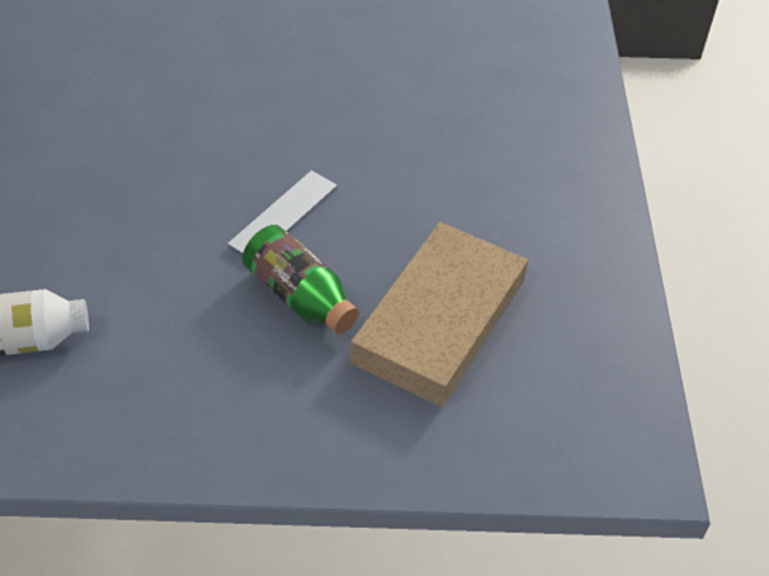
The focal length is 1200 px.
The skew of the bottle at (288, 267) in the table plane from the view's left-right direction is 47°.
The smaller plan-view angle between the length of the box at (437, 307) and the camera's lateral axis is 61°.
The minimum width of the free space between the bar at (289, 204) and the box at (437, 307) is 13 cm.
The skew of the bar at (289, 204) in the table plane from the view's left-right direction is 54°.
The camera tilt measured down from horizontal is 50°.
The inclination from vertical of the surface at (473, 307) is 90°.
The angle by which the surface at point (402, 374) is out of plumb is 1°.
